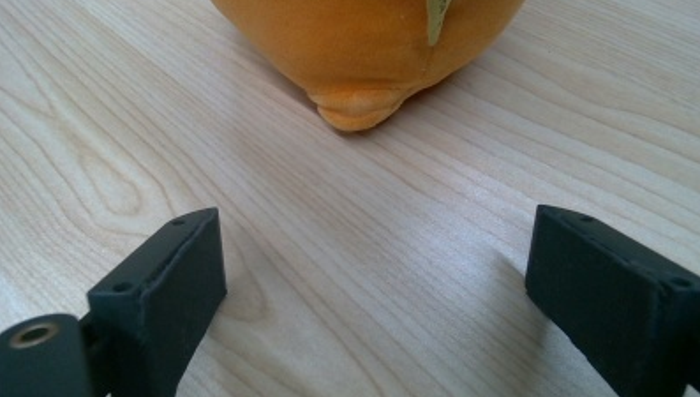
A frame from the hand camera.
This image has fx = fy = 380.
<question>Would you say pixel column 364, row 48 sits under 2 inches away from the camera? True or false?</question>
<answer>false</answer>
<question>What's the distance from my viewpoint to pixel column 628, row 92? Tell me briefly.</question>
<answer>5.3 inches.</answer>
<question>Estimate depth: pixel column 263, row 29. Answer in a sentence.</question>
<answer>It's 3.8 inches away.</answer>
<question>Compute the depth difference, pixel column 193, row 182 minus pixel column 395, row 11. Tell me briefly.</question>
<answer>About 1.2 inches.</answer>
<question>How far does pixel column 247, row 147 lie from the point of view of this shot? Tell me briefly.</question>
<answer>Approximately 4.8 inches.</answer>
